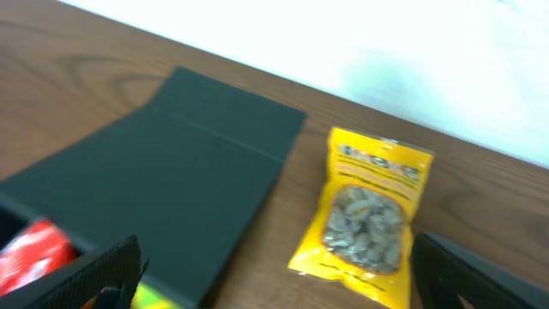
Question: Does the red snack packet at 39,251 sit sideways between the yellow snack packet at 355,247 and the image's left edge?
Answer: Yes.

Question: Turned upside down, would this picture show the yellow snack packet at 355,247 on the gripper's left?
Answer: Yes.

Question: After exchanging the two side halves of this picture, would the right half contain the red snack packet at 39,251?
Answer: Yes.

